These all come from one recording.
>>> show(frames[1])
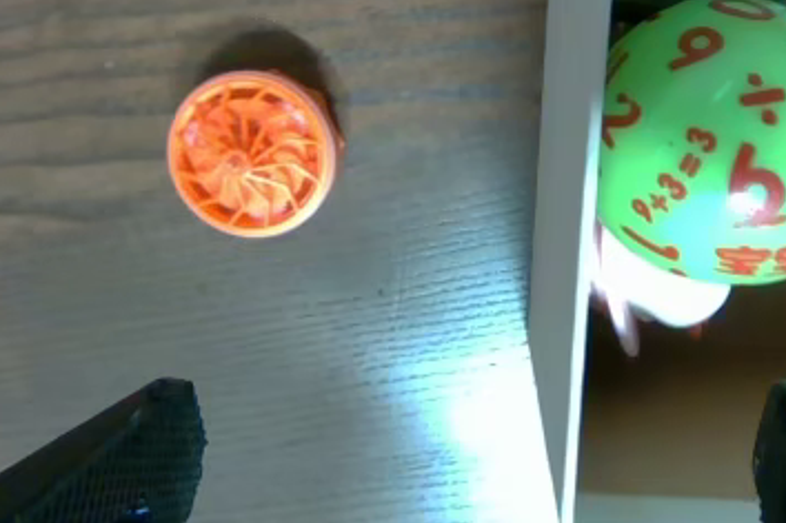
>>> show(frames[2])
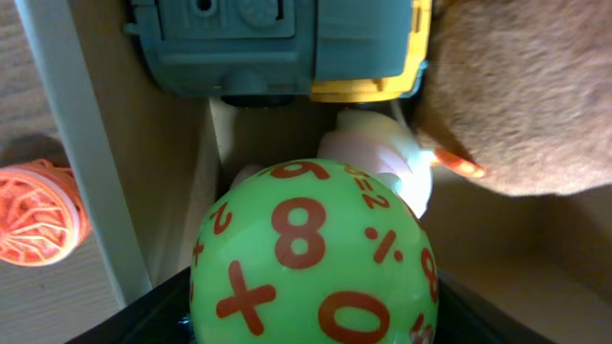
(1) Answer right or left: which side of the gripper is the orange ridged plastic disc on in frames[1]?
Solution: Left.
